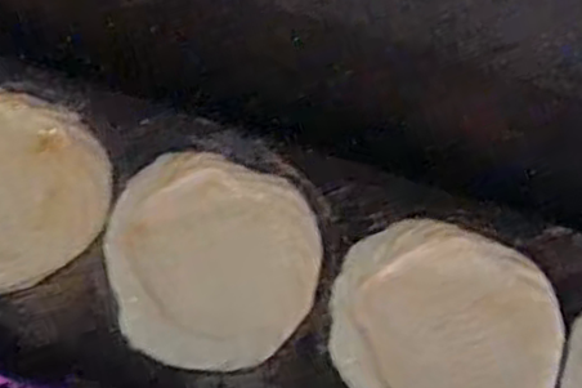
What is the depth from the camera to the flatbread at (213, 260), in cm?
55.1
